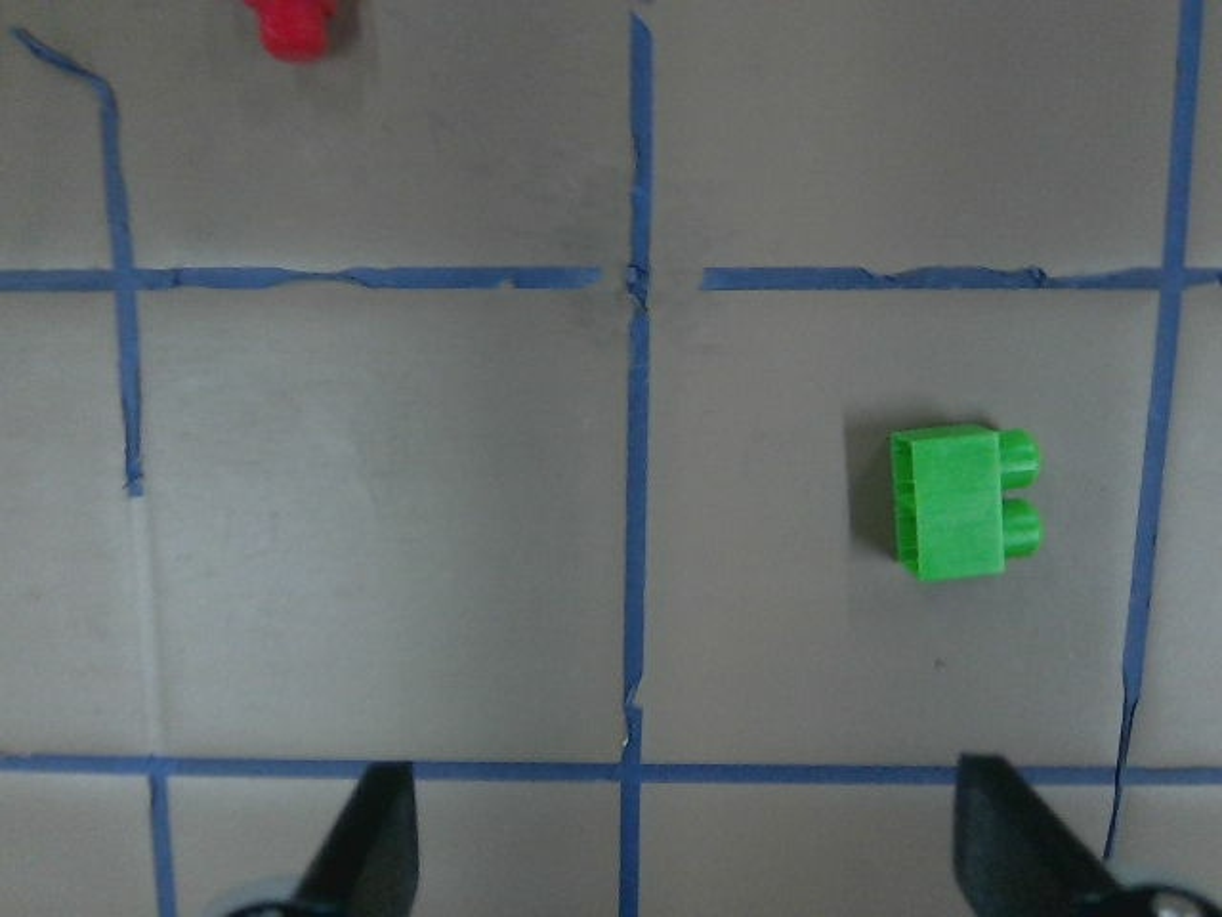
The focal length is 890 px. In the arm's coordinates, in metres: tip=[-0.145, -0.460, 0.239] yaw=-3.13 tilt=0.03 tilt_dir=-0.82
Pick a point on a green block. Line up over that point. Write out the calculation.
Green block: at (951, 472)
Spot straight below the gripper: (654, 534)
Offset right in the image ≈ 0.129 m
Offset up in the image ≈ 0.028 m
Image right, in the arm's axes = (cos(yaw), sin(yaw)) = (cos(-3.13), sin(-3.13)) = (-1.000, -0.012)
Image up, in the arm's axes = (-sin(yaw), cos(yaw)) = (0.012, -1.000)
Move = offset right × image right + offset up × image up = 0.129 × (-1.000, -0.012) + 0.028 × (0.012, -1.000) = (-0.129, -0.030) m
Target = tip + move = (-0.145, -0.460) + (-0.129, -0.030) = (-0.274, -0.490) m
Length of the move = √((-0.129)² + (-0.030)²) = 0.132 m
Lined up to begin with (within 0.02 m)? 0.132 ≥ 0.02, so no
